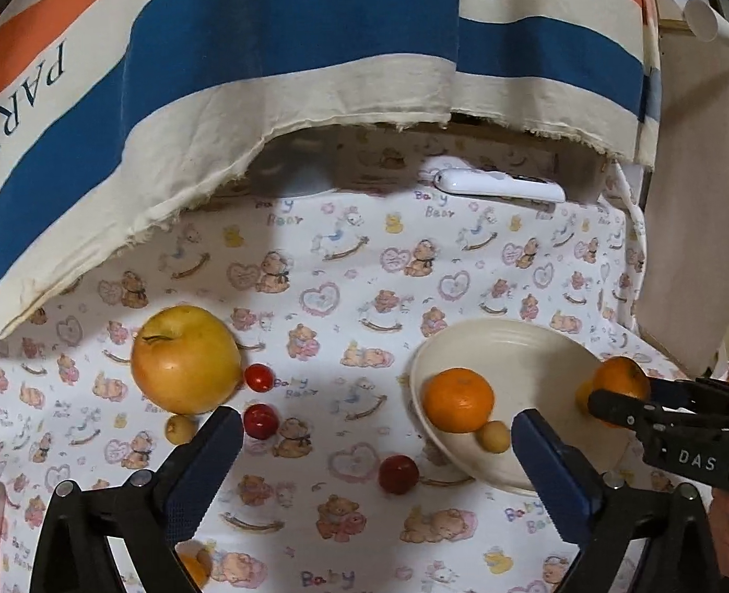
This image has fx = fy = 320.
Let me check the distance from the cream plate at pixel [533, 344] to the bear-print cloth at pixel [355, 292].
Best guess: 18.7cm.
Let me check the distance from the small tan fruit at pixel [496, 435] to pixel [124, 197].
Best guess: 27.6cm.
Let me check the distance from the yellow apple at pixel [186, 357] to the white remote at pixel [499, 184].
Best guess: 29.9cm.
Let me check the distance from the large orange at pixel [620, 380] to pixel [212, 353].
Best guess: 27.9cm.
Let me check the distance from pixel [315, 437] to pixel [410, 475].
Best guess: 7.8cm.
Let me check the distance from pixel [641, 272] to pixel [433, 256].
Best guess: 33.9cm.
